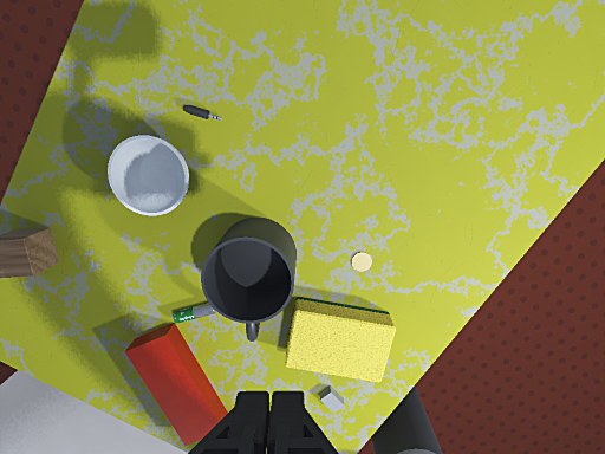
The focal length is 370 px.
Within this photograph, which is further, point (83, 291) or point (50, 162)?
point (83, 291)

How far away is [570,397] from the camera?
4.922 feet

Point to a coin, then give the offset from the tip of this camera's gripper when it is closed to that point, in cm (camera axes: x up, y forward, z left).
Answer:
(362, 261), offset (1.3, 31.4, -7.7)

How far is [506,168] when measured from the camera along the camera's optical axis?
397 millimetres

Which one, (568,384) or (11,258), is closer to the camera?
(11,258)

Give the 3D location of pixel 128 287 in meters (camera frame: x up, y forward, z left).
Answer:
(-0.072, 0.441, 0.206)

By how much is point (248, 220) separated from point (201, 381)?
0.699ft

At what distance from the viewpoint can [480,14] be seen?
0.359 metres

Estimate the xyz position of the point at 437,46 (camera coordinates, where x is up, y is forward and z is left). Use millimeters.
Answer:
(177, 367, -133)

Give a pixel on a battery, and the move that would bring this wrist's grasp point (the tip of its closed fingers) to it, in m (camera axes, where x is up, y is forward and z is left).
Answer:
(193, 312), offset (-0.047, 0.322, 0.117)

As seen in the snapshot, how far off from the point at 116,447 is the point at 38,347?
0.445 m

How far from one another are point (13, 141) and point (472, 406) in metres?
1.962

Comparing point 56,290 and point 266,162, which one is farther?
point 56,290

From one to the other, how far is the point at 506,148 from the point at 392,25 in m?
0.172

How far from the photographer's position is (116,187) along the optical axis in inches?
14.92

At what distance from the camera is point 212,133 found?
1.286 ft

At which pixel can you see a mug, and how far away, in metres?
(251, 272), 0.429 metres

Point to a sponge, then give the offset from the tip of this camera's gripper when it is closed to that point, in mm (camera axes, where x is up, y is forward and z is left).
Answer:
[339,339], offset (-73, 303, -51)

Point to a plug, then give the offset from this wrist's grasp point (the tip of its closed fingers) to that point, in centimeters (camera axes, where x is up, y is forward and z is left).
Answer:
(200, 112), offset (16.8, 26.6, 9.4)

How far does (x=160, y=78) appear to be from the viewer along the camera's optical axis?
37.8 centimetres

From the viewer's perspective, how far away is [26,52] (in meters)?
1.184

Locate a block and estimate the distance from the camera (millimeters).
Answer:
(332, 399), 464 millimeters

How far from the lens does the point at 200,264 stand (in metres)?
0.432
